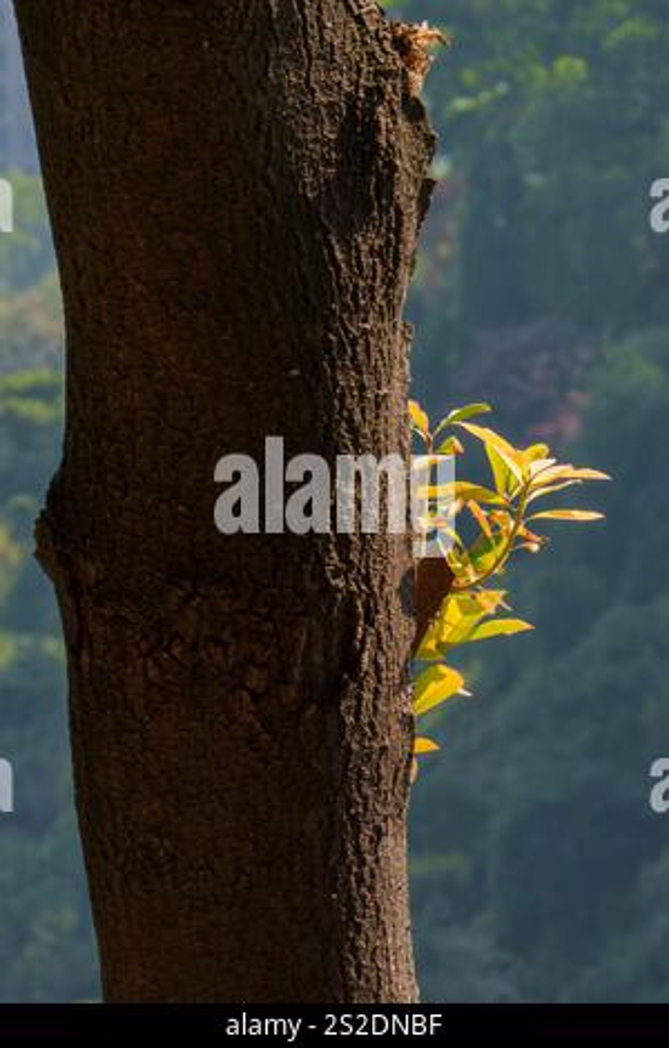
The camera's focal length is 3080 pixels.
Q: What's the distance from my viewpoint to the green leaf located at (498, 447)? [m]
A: 2.428 metres.
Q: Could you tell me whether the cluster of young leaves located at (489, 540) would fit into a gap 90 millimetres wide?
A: No.
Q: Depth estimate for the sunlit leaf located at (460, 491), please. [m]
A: 2.446 metres.
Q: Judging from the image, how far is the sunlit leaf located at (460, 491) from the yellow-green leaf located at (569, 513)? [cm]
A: 9.1 centimetres.
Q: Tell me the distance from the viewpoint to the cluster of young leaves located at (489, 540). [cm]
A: 243.0 centimetres.
